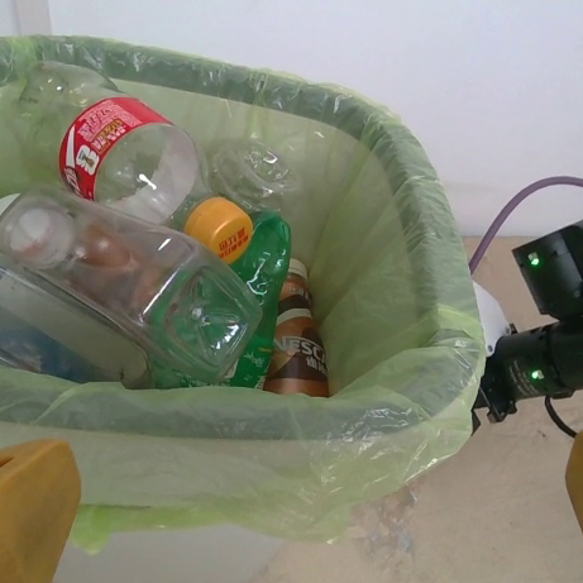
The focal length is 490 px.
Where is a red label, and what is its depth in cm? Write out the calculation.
Location: (109, 120)
Endpoints: (63, 180), (141, 103)
Span in pixels = √((141 − 63)² + (180 − 103)²) = 110 px
Physical span ≈ 5.4 cm
Distance = focal length × physical span ÷ span in pixels = 490 × 5.4 ÷ 110 = 24.1 cm
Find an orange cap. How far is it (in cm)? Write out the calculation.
Location: (219, 223)
Endpoints: (195, 208), (247, 246)
Span in pixels = √((247 − 195)² + (246 − 208)²) = 64 px
Physical span ≈ 3.0 cm
Distance = focal length × physical span ÷ span in pixels = 490 × 3.0 ÷ 64 = 23.0 cm
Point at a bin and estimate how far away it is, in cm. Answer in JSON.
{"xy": [281, 466], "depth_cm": 13.6}
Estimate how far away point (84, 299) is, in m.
0.196
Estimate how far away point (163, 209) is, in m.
0.237
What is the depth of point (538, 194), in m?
0.766
